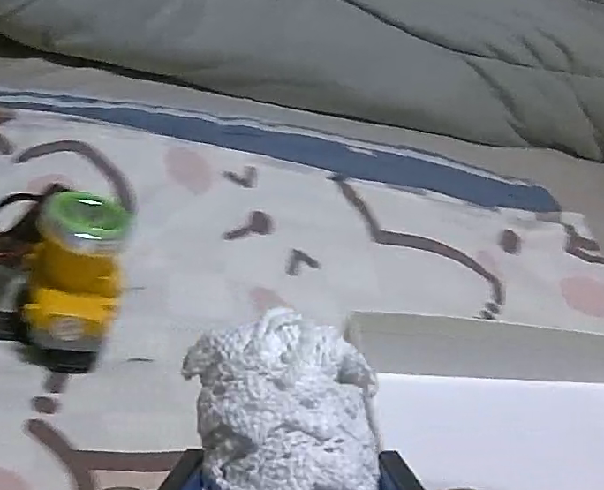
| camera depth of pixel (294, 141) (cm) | 59.6 |
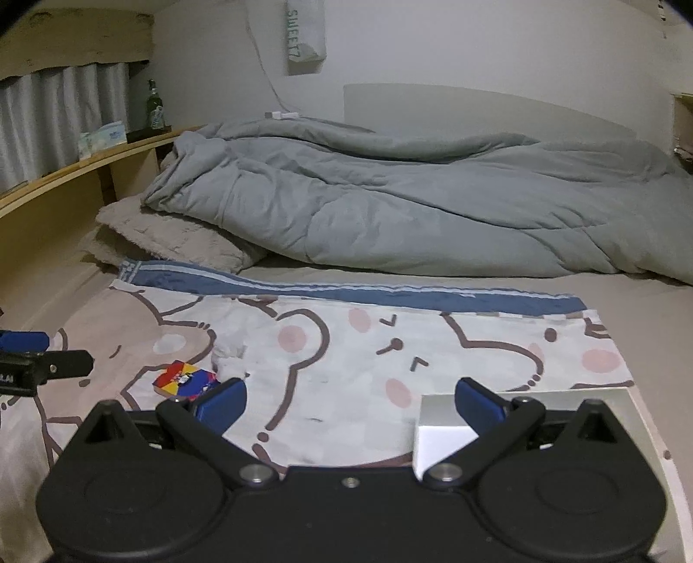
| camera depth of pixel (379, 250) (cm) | 63.5 |
